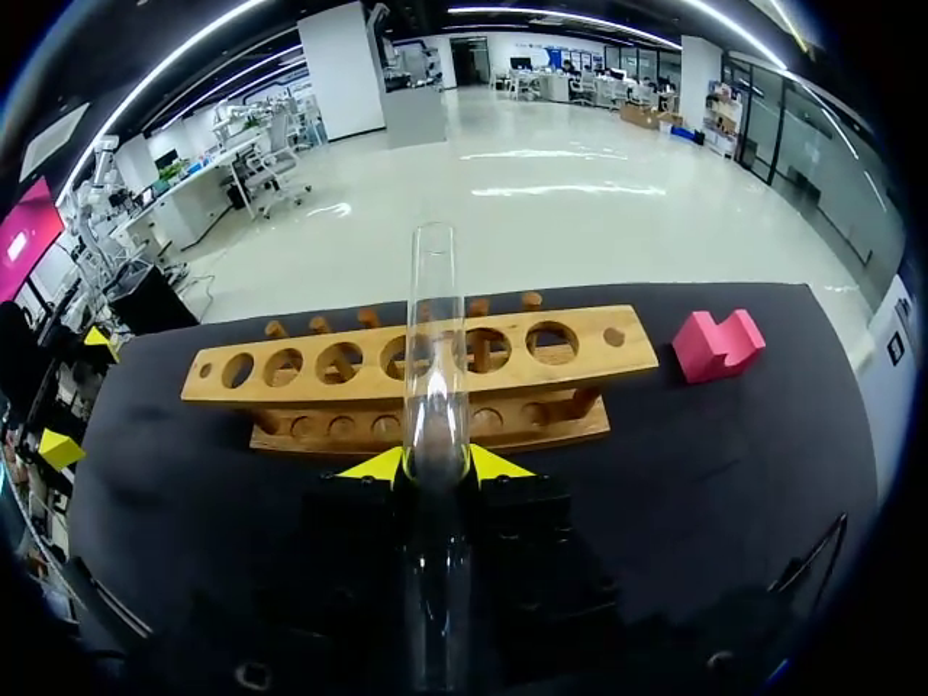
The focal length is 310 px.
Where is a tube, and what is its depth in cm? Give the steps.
Location: (437, 435)
Endpoints: (403, 458), (469, 458)
Apparent size = 469 - 403 = 66 px
True size ≈ 2.0 cm
Distance from the camera = focal length · true size / apparent size = 310 · 2.0 / 66 = 9.4 cm
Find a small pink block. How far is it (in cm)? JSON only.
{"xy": [701, 347], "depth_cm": 16.4}
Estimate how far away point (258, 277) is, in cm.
171.3
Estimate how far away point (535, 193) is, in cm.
202.6
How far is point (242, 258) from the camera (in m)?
1.93
